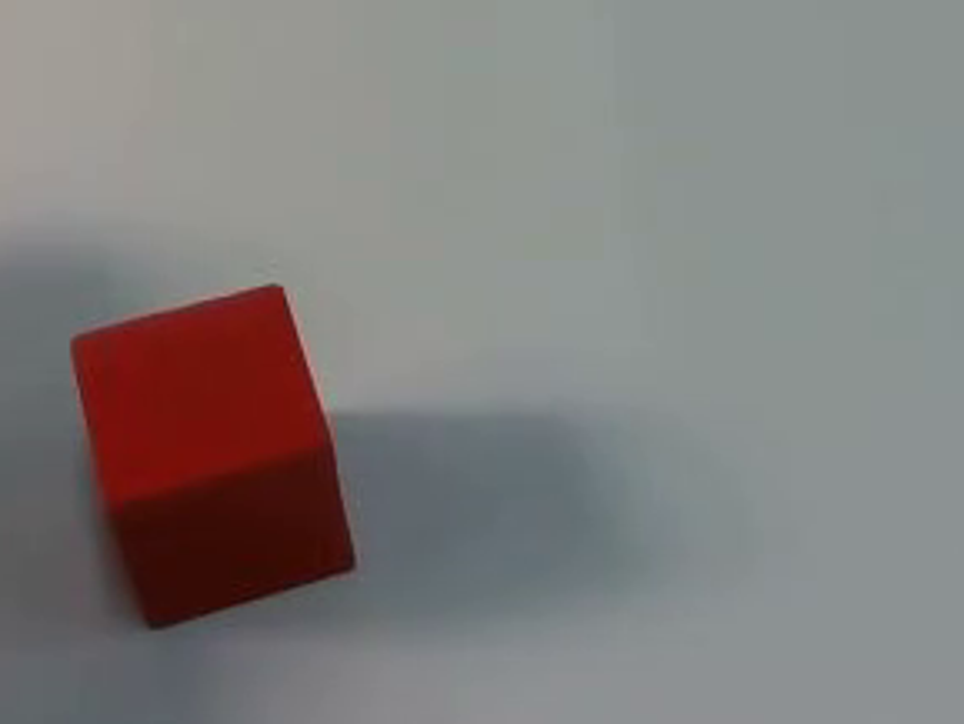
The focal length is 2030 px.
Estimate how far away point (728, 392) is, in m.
0.50
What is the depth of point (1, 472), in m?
0.49
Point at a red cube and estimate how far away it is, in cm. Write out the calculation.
Pixel: (215, 462)
Endpoints: (170, 311), (255, 599)
Size in pixels = sqrt((255 - 170)^2 + (599 - 311)^2) = 300 px
Physical size ≈ 6.8 cm
Depth = focal length * physical size / size in pixels = 2030 * 6.8 / 300 = 46.0 cm
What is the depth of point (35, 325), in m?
0.53
